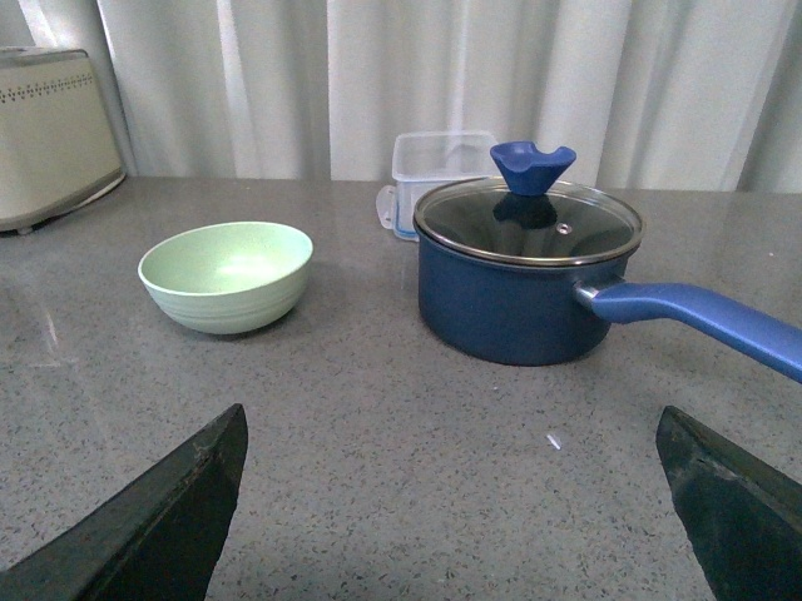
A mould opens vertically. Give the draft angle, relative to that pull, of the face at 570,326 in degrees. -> 7 deg
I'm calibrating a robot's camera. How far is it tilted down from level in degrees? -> 30 deg
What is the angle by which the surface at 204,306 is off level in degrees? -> 79 deg
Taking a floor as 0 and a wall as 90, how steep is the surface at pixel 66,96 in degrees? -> 89 deg
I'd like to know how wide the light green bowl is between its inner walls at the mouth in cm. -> 12.4 centimeters
